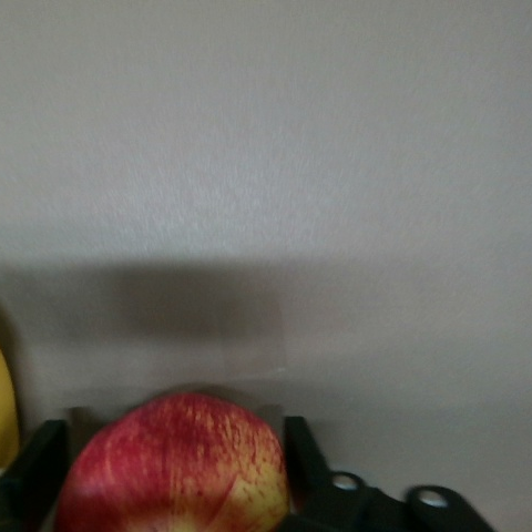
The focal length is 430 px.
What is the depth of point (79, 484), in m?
0.121
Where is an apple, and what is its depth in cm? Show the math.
Location: (190, 462)
Opposite edges: (73, 462), (284, 462)
Span in pixels = 284 - 73 = 211 px
True span ≈ 6.3 cm
Distance = focal length * true span / span in pixels = 430 * 6.3 / 211 = 12.8 cm
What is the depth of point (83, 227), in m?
0.157
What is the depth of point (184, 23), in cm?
15.2
